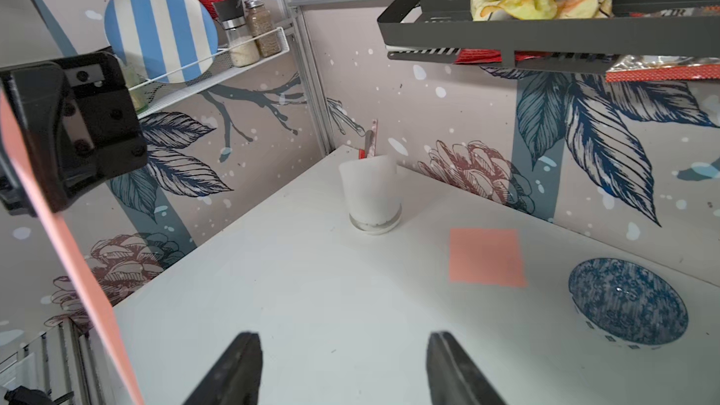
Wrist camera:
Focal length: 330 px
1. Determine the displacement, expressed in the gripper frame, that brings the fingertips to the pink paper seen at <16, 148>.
13.3 cm to the left, 3.2 cm up and 5.8 cm forward
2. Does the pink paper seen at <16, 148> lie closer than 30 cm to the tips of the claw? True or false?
true
